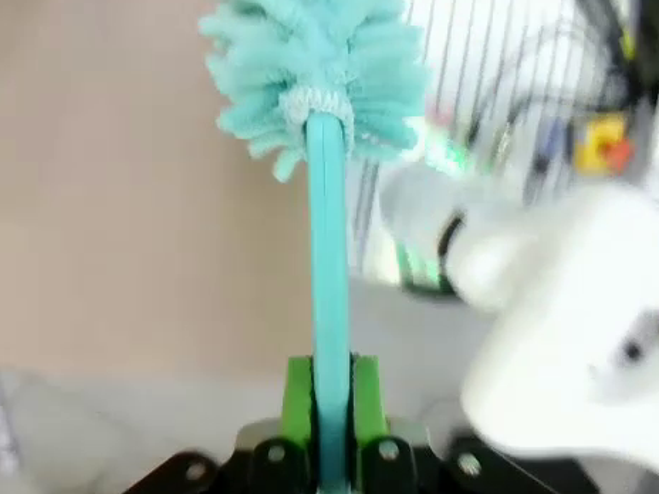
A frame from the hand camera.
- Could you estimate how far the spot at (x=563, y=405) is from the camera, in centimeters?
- around 38.1 centimeters
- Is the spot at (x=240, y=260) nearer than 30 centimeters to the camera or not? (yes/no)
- no
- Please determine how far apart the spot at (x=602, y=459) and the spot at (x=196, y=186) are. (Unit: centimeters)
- around 268.6 centimeters
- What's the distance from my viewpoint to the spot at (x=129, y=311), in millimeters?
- around 550 millimeters
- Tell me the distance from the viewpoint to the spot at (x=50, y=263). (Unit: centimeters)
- around 50.9 centimeters
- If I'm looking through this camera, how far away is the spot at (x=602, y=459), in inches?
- around 91.3 inches
